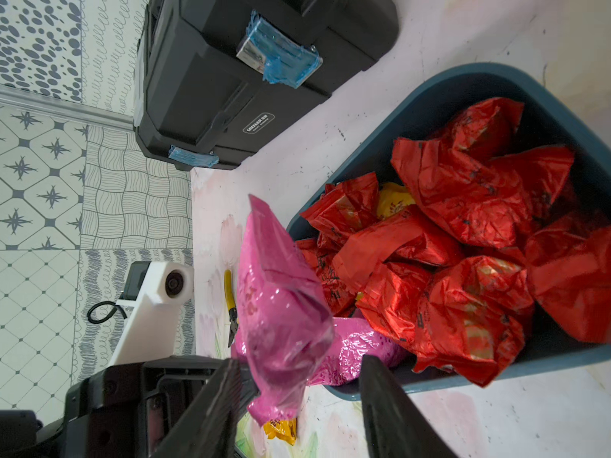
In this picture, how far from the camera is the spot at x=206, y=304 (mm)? ~648 millimetres
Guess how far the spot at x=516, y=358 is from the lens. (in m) ~0.140 metres
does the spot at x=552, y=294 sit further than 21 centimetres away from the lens nope
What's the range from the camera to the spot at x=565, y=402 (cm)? ~17.1 centimetres
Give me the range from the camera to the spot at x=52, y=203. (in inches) ~23.0 inches
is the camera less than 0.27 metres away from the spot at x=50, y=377 nope
